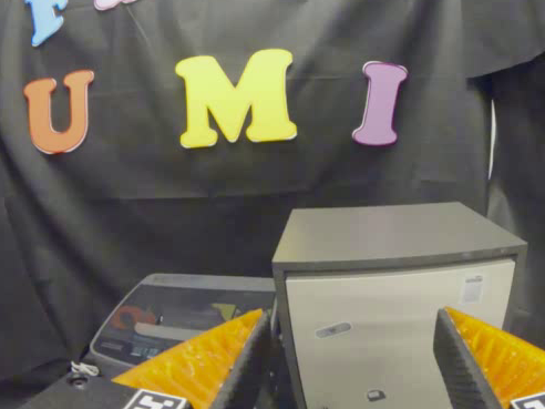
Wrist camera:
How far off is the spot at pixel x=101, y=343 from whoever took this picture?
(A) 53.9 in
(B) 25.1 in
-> (B) 25.1 in
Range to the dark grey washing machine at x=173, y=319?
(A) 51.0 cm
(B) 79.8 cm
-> (B) 79.8 cm
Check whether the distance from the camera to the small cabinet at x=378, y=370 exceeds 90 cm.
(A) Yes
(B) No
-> (B) No
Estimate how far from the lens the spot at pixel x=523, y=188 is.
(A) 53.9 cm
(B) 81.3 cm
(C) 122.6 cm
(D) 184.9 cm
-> (B) 81.3 cm
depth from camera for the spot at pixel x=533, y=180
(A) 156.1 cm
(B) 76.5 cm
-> (B) 76.5 cm
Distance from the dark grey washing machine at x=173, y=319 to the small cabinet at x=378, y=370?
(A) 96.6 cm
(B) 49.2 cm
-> (B) 49.2 cm
